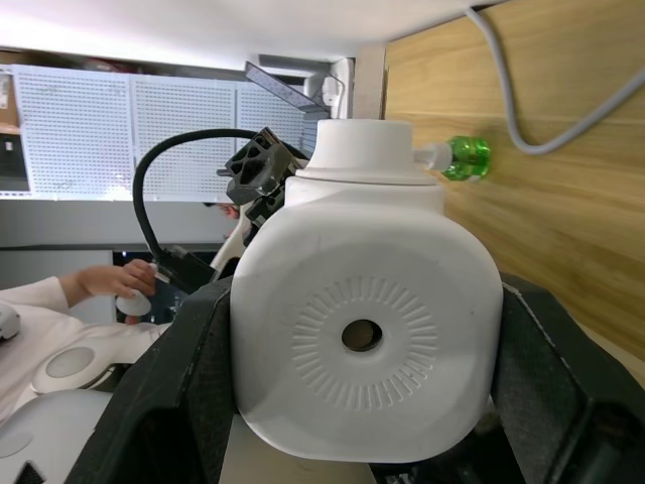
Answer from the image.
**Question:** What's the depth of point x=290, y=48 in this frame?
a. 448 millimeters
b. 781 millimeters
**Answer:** b.

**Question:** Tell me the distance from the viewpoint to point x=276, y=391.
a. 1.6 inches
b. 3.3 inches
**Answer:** b.

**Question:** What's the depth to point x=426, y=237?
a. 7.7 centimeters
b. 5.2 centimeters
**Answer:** a.

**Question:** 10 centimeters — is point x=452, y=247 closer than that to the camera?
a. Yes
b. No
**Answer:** a.

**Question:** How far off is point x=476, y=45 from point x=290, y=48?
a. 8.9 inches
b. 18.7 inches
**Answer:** b.

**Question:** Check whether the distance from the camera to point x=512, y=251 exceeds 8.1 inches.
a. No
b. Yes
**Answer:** b.

